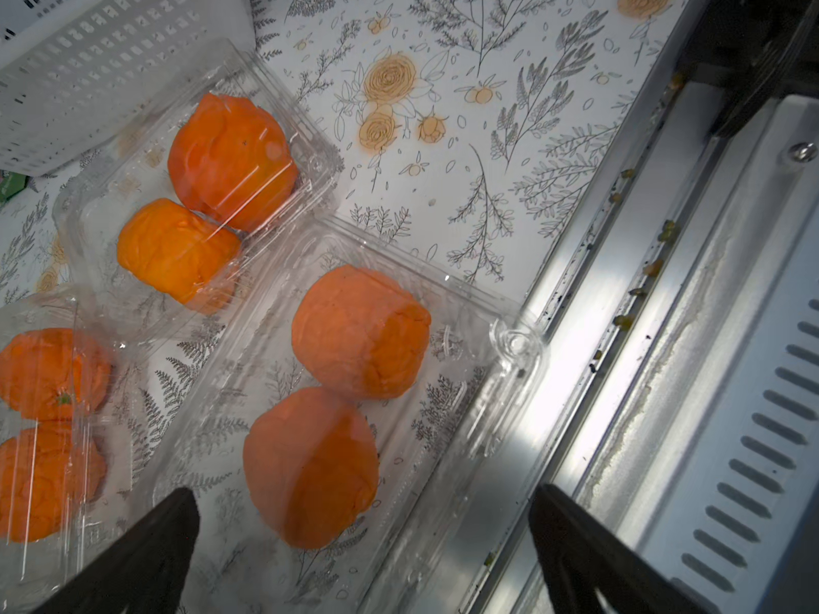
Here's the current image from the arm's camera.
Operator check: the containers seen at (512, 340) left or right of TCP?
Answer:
right
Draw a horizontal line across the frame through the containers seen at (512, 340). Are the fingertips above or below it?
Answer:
below
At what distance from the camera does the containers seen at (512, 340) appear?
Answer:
approximately 18.9 cm
